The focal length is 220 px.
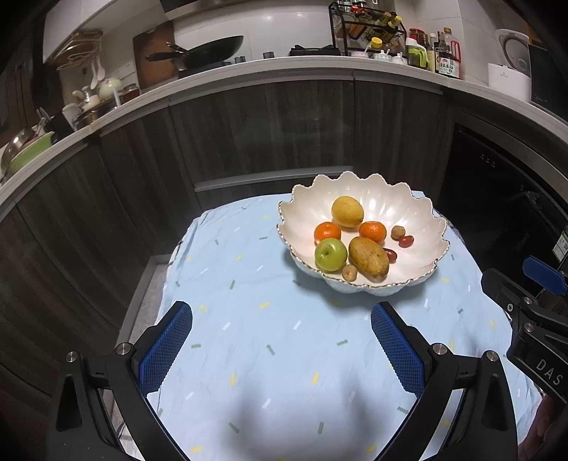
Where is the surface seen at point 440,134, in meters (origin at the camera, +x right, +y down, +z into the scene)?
(0.610, -0.407, 0.589)

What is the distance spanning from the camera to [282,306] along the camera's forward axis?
11.56 inches

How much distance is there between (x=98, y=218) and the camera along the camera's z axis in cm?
62.2

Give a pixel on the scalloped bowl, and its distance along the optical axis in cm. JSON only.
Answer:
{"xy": [426, 220], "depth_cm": 32.6}

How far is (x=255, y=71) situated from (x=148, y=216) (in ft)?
2.383

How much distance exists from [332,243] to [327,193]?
15.9cm

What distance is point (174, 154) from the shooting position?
2.156 feet

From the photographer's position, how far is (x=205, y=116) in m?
0.578

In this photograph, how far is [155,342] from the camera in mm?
69

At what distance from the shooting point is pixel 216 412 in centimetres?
18.5

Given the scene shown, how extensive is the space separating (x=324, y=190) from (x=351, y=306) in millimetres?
237

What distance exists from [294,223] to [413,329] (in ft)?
0.990

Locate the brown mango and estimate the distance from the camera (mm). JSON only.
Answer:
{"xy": [368, 256], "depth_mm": 294}

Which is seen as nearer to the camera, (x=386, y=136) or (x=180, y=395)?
(x=180, y=395)

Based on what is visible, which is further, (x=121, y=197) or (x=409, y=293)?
(x=121, y=197)

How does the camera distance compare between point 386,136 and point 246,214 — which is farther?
point 386,136

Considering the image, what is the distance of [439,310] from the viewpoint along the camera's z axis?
243mm

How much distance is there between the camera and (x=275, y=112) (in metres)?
0.585

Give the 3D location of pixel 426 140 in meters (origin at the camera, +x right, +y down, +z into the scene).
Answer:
(0.543, -0.377, 0.615)
